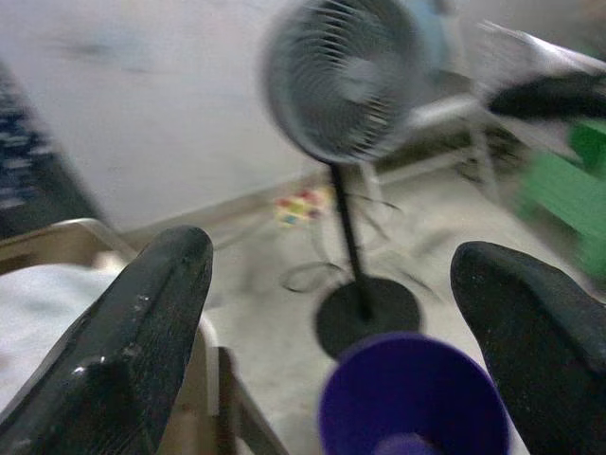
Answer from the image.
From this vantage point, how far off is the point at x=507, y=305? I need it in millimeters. Approx. 79 mm
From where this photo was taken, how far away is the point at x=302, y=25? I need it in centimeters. Approx. 52.0 cm
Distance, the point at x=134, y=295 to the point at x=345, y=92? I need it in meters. Approx. 0.559 m
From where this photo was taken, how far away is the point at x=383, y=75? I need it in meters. Approx. 0.590 m
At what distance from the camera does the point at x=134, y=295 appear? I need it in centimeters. Approx. 6.5 cm
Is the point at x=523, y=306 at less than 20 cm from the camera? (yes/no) Yes
